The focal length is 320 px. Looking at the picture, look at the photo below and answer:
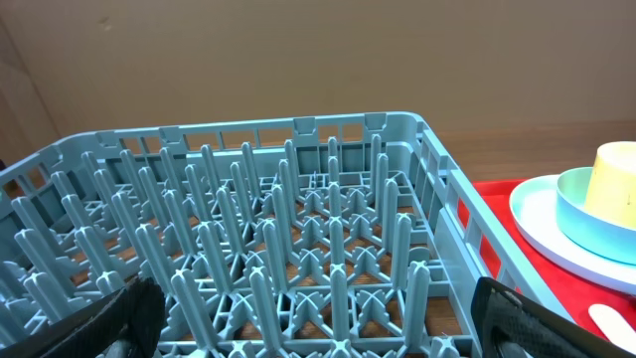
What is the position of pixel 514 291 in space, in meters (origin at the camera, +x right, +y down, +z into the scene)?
(0.049, 0.028, 0.080)

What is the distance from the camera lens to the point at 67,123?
610mm

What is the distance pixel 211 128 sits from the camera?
441 millimetres

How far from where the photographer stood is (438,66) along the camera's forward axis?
54.1 centimetres

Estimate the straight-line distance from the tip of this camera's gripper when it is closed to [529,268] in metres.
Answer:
0.15

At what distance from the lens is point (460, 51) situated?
0.53 m

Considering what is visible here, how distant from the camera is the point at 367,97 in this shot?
572mm

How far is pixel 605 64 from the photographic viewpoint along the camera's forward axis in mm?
534

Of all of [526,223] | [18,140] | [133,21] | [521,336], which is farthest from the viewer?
[18,140]

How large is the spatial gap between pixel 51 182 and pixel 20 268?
12.2cm

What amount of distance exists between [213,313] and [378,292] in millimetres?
143

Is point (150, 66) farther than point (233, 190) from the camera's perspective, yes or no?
Yes

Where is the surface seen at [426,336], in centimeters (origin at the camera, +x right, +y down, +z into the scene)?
(8.1, 11.8, 24.1)

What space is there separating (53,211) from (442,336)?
1.530 feet

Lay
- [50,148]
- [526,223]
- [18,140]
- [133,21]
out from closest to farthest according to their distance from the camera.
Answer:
[526,223] → [50,148] → [133,21] → [18,140]

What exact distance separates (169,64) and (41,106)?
0.27 meters

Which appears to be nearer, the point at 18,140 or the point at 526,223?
the point at 526,223

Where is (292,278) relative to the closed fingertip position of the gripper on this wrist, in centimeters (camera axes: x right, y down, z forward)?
(-2.5, 6.4, 22.5)

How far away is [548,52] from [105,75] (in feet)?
2.47

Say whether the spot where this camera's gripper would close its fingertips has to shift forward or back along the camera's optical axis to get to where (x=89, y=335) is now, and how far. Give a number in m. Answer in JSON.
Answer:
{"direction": "back", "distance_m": 0.029}

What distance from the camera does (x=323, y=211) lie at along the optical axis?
0.39 m

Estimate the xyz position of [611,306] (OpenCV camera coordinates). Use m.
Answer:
(0.243, 0.105, 0.265)

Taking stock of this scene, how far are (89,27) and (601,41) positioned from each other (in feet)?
2.73

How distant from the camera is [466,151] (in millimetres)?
526

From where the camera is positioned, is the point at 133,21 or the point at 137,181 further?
the point at 133,21

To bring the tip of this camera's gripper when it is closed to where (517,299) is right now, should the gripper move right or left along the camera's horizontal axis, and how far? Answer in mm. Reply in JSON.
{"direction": "right", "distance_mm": 48}

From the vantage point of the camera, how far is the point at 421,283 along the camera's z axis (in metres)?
0.20
